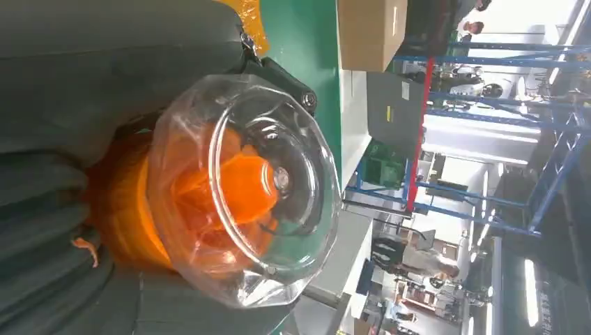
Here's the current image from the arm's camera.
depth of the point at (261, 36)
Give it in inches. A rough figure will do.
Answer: Close to 19 inches.
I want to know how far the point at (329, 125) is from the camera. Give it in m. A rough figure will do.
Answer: Looks like 0.84 meters.
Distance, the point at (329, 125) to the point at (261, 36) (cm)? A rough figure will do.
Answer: Around 39 centimeters, point to point.
